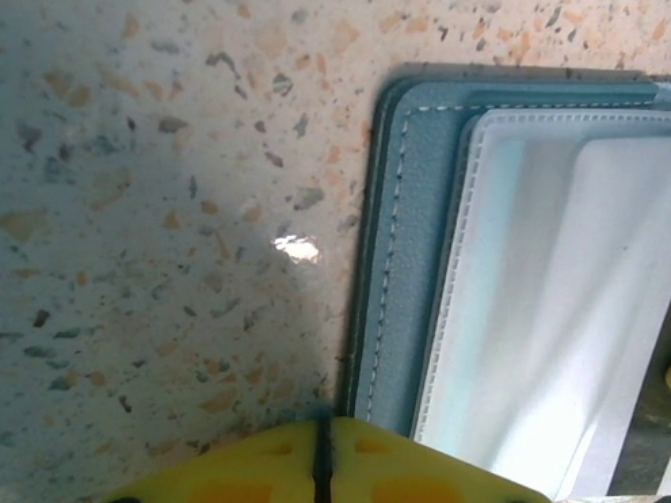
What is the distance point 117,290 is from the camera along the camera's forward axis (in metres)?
0.062

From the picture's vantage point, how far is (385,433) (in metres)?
0.081

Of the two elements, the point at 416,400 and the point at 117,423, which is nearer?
the point at 117,423

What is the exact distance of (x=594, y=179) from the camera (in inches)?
3.47

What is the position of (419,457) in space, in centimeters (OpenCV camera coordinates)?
(1.2, 2.8, 7.3)

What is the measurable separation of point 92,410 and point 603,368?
100 millimetres

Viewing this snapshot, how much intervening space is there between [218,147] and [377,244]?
0.092 ft

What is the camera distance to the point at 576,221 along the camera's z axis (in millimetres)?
90

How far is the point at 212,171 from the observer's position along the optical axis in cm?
6.2

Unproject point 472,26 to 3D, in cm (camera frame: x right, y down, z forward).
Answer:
(1.9, -3.1, 7.3)

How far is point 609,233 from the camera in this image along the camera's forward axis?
0.096 meters

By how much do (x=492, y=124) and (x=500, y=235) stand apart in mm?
18

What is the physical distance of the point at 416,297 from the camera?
3.29 inches

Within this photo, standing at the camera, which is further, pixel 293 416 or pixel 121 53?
pixel 293 416

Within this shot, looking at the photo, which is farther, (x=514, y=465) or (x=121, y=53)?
(x=514, y=465)

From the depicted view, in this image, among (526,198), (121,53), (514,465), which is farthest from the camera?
(514,465)

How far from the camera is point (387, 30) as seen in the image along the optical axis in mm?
66

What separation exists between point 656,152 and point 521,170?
29mm

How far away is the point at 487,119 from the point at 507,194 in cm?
1.3

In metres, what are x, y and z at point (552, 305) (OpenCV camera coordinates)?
(0.039, 0.010, 0.097)

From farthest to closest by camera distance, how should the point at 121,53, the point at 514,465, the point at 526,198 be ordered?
the point at 514,465 > the point at 526,198 > the point at 121,53

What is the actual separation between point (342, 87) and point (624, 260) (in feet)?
0.222

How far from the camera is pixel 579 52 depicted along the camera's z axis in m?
0.086
